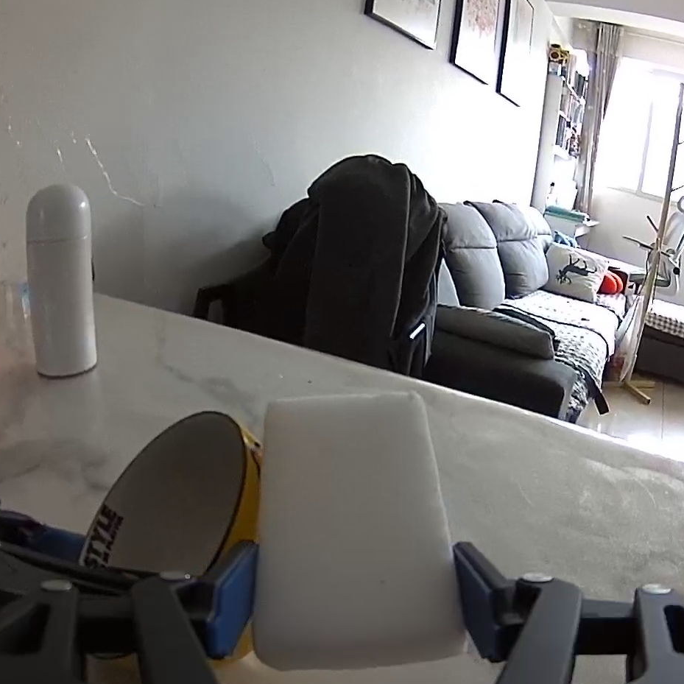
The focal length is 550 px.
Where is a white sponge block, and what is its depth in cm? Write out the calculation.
Position in the image: (357, 584)
Endpoints: (258, 536), (447, 526)
Size in the image = √((447 − 258)² + (536 − 526)²) = 189 px
Real size ≈ 4.9 cm
Distance = focal length × real size / size in the image = 550 × 4.9 / 189 = 14.3 cm
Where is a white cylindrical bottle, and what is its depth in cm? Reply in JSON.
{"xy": [54, 224], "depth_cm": 41.9}
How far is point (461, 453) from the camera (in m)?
0.421
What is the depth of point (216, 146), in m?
1.125
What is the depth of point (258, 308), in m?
1.183
